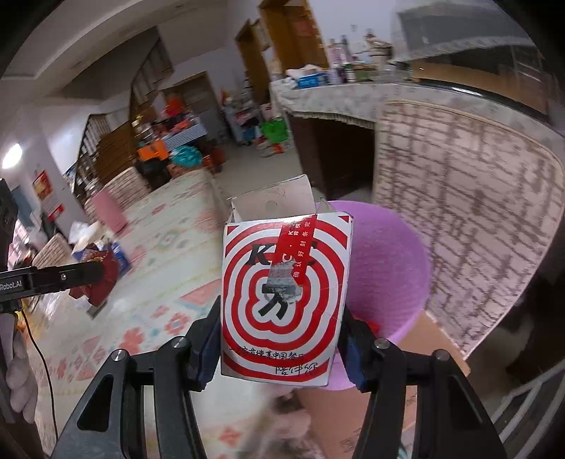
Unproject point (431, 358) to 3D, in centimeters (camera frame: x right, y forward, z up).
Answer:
(6.1, 6.1, -4.6)

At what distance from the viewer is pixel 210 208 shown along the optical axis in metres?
0.428

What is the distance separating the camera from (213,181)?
2.109 feet

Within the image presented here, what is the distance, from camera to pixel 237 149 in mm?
3755

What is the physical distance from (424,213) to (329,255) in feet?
1.267

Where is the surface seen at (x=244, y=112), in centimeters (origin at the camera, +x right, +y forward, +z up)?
(-61.8, 339.6, 239.1)

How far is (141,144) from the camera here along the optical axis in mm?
2226

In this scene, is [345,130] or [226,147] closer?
[345,130]

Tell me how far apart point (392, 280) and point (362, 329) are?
215mm

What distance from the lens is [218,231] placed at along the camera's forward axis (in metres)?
0.356

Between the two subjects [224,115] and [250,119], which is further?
[224,115]

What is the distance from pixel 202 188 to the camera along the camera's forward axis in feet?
1.746

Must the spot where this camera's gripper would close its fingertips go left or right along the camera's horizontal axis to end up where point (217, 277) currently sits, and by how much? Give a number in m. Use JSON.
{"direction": "left", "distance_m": 0.079}

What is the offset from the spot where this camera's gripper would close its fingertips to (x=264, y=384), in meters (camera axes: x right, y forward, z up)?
(-0.014, 0.029, -0.085)

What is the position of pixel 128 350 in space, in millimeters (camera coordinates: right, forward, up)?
(-199, 210, -141)

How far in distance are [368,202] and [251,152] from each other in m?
2.393

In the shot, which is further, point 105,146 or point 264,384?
point 105,146

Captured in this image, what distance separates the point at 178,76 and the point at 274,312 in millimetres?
5309

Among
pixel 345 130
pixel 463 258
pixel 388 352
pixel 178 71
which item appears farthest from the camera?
pixel 178 71

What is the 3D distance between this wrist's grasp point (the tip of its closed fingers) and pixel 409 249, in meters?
0.178

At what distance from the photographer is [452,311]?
33.4cm

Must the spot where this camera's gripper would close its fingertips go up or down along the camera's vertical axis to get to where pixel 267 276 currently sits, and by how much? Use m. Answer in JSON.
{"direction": "up", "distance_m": 0.023}

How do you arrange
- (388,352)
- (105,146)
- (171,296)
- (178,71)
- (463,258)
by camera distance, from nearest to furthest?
(388,352) → (171,296) → (463,258) → (105,146) → (178,71)

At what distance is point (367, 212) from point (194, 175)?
1.920 ft

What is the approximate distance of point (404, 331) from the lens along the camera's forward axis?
0.141m

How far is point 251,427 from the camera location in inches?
4.95

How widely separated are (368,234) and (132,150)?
311.9 centimetres
